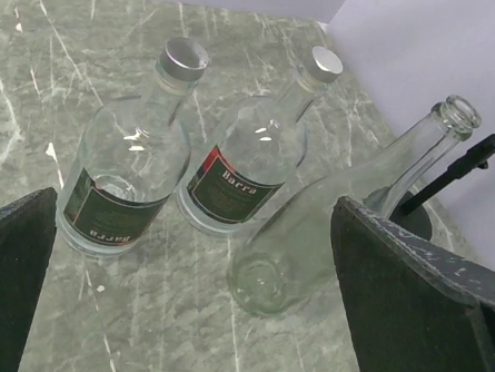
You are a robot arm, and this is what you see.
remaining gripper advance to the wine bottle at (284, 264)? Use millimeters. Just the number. 120
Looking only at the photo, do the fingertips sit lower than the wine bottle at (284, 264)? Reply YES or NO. NO
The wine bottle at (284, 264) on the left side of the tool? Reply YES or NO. NO
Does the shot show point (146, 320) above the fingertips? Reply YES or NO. NO
